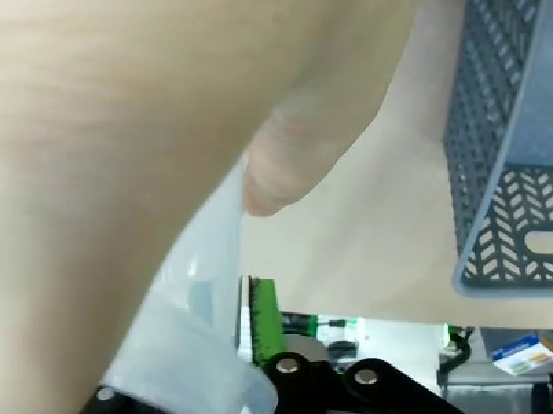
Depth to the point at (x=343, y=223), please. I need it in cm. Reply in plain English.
That's 46 cm.
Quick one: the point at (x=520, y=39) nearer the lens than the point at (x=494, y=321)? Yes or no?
Yes
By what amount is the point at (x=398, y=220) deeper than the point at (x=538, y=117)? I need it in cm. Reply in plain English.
My estimate is 10 cm.
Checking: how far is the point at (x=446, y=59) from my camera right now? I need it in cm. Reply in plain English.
It's 32 cm away.
